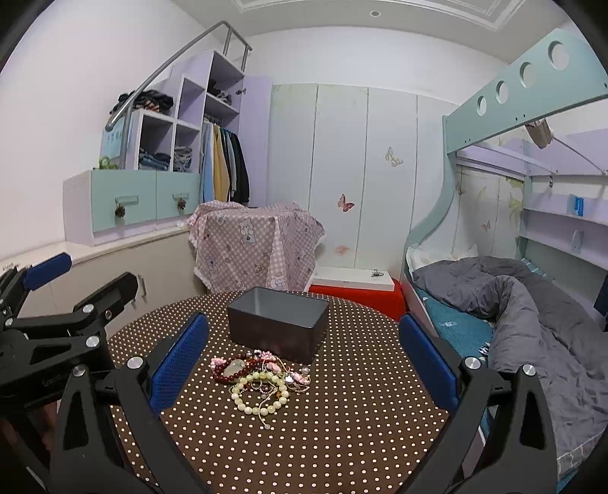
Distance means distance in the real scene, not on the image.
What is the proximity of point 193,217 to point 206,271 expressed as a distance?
0.962ft

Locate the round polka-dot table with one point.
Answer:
[342, 437]

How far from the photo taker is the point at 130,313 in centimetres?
71.2

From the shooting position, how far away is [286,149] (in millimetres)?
1664

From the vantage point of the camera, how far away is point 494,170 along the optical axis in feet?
4.332

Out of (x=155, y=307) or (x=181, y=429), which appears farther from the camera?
(x=155, y=307)

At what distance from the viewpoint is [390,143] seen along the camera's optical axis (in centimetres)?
150.7

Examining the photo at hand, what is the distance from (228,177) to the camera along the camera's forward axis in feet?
4.600

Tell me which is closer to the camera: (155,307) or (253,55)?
(155,307)

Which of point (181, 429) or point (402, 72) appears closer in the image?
point (181, 429)

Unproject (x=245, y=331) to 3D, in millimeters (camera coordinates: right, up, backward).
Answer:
(-87, -124, -331)

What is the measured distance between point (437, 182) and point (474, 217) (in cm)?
40.9

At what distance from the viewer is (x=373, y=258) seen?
1.715 metres

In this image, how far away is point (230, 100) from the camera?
1532 mm

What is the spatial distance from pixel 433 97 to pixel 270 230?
5.296ft

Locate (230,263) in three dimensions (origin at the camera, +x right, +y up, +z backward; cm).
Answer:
(-36.2, -7.2, -114.0)

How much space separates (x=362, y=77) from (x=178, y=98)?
1.325 metres

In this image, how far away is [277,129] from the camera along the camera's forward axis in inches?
64.38
